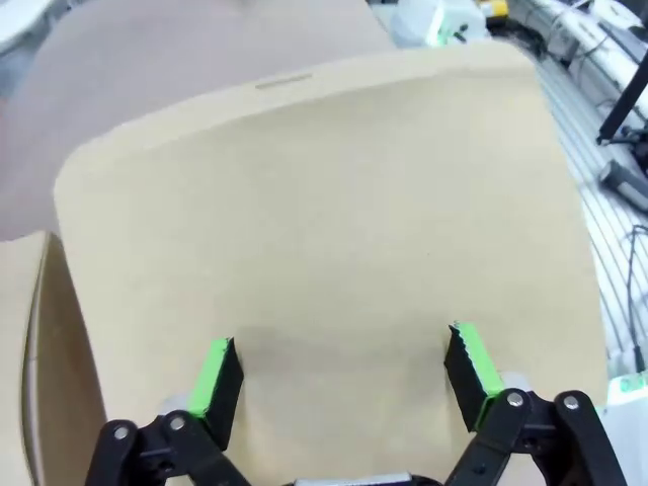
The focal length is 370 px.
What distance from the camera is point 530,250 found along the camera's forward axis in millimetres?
134

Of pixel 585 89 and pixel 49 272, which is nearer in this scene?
pixel 49 272

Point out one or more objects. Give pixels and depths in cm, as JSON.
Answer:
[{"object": "lid", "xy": [325, 204], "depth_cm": 13.3}]

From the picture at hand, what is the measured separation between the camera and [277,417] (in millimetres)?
133

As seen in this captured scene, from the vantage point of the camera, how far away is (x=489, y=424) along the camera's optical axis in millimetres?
81

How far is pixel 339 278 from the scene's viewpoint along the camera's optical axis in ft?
0.440

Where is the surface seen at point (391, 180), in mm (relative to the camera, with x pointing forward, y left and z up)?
(133, -25, 25)

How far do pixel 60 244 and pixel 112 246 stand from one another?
117 mm

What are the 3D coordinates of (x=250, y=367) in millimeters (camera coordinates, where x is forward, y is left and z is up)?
(134, 28, -46)

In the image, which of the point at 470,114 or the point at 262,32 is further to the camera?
the point at 262,32

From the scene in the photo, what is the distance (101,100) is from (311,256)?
0.437 m

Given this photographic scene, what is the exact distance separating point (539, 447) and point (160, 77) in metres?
0.515

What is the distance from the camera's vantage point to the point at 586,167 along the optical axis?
527 millimetres

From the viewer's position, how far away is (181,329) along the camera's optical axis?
0.439 feet

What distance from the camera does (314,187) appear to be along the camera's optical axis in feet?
0.437

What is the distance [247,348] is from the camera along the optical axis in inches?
5.28

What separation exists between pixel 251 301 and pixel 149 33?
22.52 inches

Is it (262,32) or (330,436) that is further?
(262,32)
